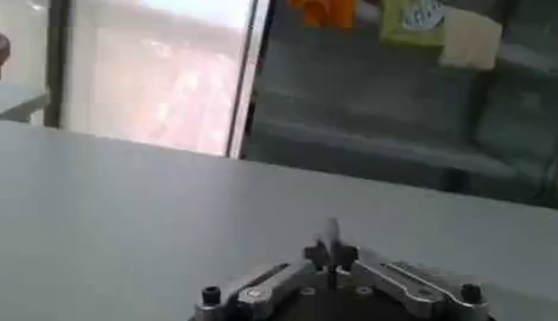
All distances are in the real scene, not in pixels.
I'm wondering how far point [223, 56] is from point [544, 224]. Reply in plain English. Straight-line distance, point [544, 224] to point [223, 56]: 51 in.
Range to point [550, 279]? Reply in plain English. The range from the camera to point [550, 279] is 16 in.
which one closer to camera, point [355, 162] or point [544, 224]? Reply in plain English. In the depth comparison of point [355, 162] and point [544, 224], the closer one is point [544, 224].
Which sits further from the lens, point [223, 56] or point [468, 224]? Reply in plain English. Ranking point [468, 224] and point [223, 56] by depth, the farther comes out as point [223, 56].
